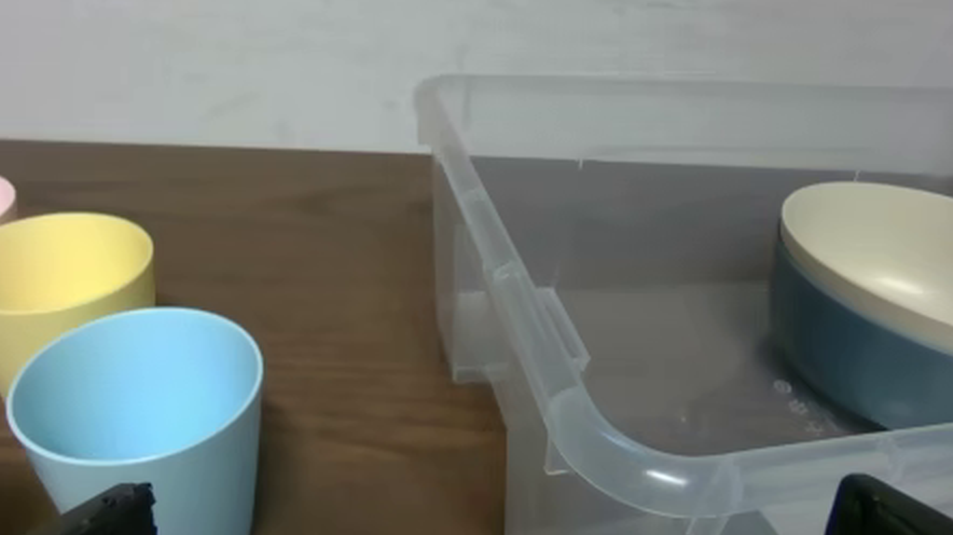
Direction check: does moving the dark blue bowl @ [893, 378] to the small yellow cup mean going left or right in the image? Left
Which is closer to the tips of the gripper's fingers, the white bowl @ [951, 270] or the container @ [615, 182]? The container
If the gripper moves 0.3m straight forward, do its fingertips undershoot the position level with the dark blue bowl @ [893, 378]? Return a boolean. False
